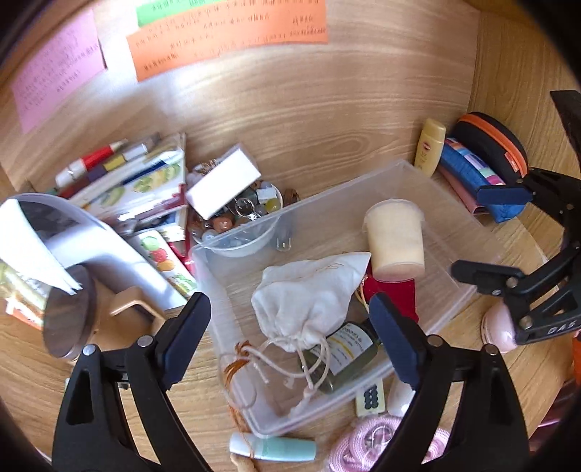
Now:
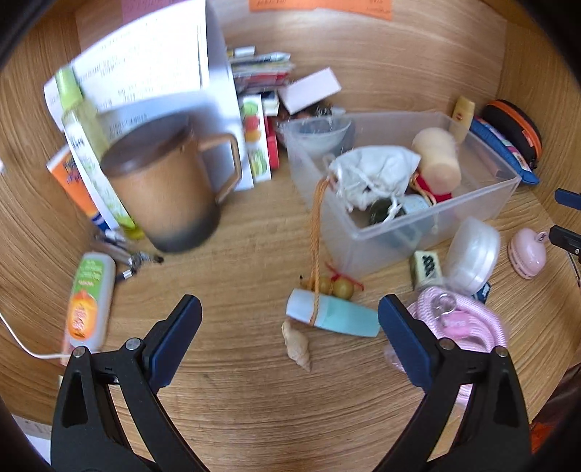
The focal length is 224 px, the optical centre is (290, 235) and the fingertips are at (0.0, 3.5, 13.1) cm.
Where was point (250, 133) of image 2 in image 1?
[162, 263]
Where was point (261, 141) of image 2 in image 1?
[177, 268]
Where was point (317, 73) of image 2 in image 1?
[226, 158]
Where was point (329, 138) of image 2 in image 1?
[255, 244]
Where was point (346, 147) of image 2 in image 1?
[283, 237]
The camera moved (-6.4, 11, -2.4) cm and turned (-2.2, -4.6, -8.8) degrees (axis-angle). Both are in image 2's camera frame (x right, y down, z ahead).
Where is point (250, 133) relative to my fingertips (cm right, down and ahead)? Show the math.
Match in image 1: (162, 263)
Lens distortion: too large to triangulate
Estimated depth: about 21.6 cm
Right of the camera: about -4.2 cm
Down from the camera: about -10.7 cm
Offset = (right, down, depth) - fingertips = (-4.2, -10.7, 21.6) - (0.0, 3.5, 13.1) = (-4.2, -14.2, 8.5) cm
Between the fingers? no
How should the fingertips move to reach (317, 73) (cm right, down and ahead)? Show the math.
Match in image 1: (226, 158)
Lens distortion: too large to triangulate
Estimated depth: about 21.0 cm
Right of the camera: about 3.1 cm
Down from the camera: about -18.8 cm
Offset = (right, down, depth) - fingertips = (3.1, -18.8, 21.0) - (0.0, 3.5, 13.1) = (3.1, -22.3, 7.9) cm
Between the fingers? no
